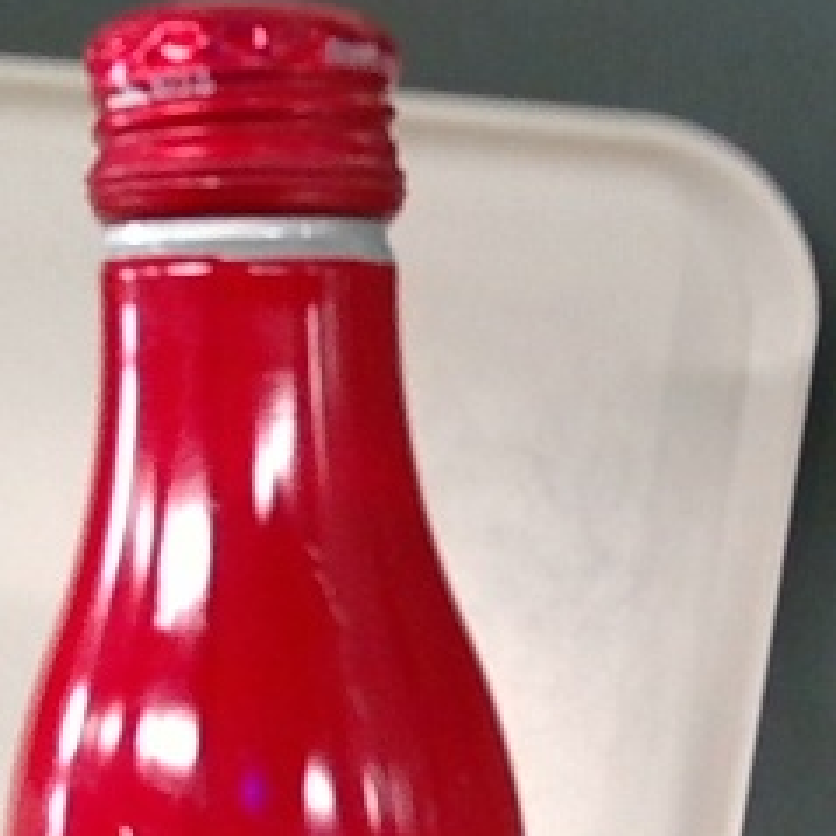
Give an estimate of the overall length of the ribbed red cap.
2 centimetres
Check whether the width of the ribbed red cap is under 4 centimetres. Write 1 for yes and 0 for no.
1
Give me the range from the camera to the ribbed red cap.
10 centimetres
